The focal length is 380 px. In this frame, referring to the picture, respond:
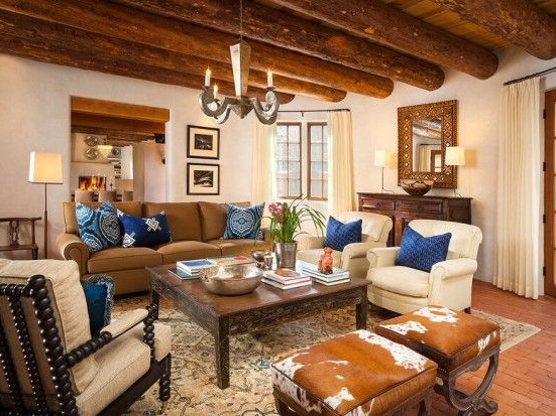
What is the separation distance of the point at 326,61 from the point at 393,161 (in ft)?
5.52

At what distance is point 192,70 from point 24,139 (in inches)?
89.1

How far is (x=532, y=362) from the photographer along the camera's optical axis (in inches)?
98.1

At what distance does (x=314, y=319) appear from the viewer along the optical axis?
3214 mm

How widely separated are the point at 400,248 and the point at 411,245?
0.48 feet

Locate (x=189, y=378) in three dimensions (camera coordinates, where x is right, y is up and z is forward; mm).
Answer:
(-520, -1000, 2263)

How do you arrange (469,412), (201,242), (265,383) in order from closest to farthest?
(469,412) → (265,383) → (201,242)

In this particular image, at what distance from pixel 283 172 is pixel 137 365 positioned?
5408mm

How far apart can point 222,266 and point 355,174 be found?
396cm

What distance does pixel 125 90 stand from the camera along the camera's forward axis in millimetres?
5495

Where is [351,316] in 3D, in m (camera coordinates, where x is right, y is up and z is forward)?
(0.64, -0.94, 3.30)

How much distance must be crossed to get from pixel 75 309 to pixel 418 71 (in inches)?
178

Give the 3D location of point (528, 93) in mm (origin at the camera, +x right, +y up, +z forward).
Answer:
(2605, 1197, 3956)

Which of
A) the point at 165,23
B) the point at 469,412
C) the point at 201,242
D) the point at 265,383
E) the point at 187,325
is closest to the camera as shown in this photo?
the point at 469,412

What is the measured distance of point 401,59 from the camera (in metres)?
4.41

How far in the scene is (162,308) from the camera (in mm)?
3515

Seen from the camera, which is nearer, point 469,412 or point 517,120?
point 469,412

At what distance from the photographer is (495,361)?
200 cm

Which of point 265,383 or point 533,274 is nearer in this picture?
point 265,383

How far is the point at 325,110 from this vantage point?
634 cm

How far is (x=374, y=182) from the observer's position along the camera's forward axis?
231 inches

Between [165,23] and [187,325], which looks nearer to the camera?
[187,325]

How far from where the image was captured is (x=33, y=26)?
3.75 meters
